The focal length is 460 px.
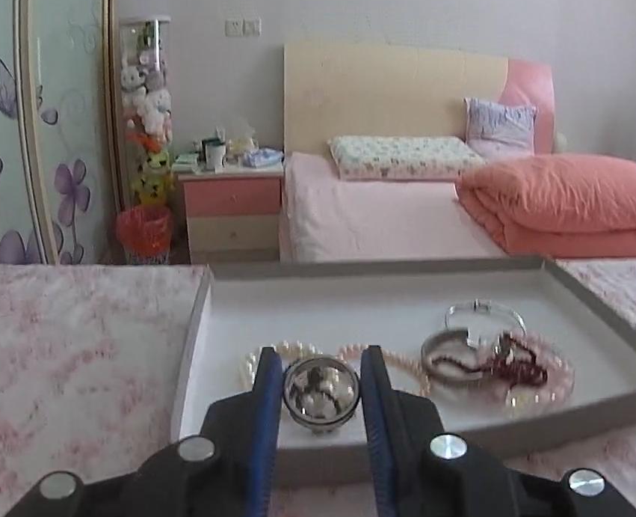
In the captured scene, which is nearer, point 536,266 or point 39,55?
point 536,266

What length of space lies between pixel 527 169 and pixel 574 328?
1086mm

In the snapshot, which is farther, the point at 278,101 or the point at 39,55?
the point at 278,101

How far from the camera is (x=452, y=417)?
0.265 meters

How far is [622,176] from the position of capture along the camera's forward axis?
1.206 meters

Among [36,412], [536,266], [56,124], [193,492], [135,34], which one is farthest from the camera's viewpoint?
[135,34]

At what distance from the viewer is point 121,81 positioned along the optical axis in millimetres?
1855

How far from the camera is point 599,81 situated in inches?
89.75

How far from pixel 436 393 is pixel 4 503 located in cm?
27.3

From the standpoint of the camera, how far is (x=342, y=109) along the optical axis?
2158mm

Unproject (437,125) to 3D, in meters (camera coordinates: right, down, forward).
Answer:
(0.609, -0.677, 2.222)

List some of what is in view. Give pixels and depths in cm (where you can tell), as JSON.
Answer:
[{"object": "orange quilt", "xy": [569, 202], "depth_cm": 115.2}, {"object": "pink nightstand", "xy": [231, 209], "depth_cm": 200.4}, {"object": "grey tray", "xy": [607, 409], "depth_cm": 22.4}, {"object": "silver ring", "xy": [294, 411]}, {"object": "red bin", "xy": [146, 233], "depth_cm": 189.3}]

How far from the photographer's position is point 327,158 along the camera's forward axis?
210.9 cm

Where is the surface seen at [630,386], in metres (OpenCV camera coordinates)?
(0.233, 0.097, 0.277)

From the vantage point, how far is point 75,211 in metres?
1.705

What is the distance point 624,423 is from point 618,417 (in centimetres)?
1.5

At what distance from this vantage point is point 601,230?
1.162 meters

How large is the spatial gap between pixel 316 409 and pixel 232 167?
1.844 metres
